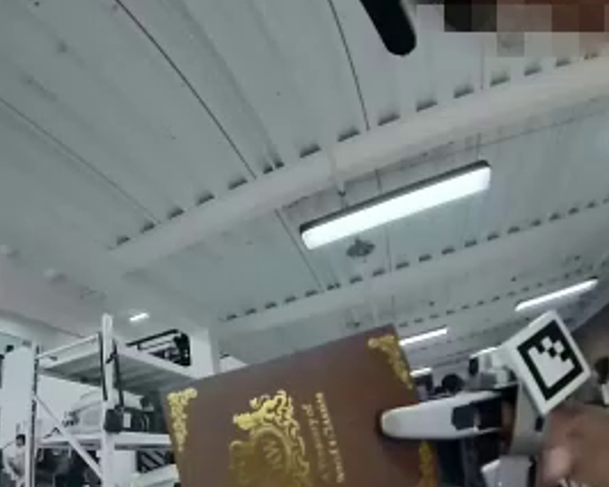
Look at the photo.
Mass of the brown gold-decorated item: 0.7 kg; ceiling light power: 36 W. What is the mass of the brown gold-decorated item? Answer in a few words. 0.7 kg
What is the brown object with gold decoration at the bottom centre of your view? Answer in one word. Book
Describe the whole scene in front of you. The view looks up at a pale, ribbed ceiling with beams and lit strip lights in a large indoor space. A brown cover with gold ornament is at the bottom, with a pale gripper finger against it and a black-and-white square marker to the right. White metal shelving holding various items stands at the lower left.
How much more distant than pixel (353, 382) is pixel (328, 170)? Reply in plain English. It's 1.87 meters farther away.
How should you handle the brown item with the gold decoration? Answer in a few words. Grip gently, avoid scratching the cover.
